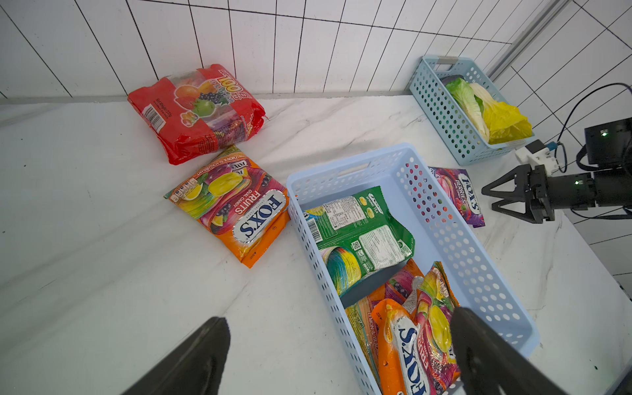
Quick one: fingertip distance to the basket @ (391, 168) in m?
0.395 m

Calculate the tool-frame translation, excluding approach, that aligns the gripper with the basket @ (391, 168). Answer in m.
right by 0.136 m, down by 0.064 m

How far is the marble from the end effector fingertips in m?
0.318 m

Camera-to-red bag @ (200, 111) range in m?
0.348 m

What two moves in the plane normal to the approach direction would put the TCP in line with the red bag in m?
left by 0.195 m, up by 0.044 m

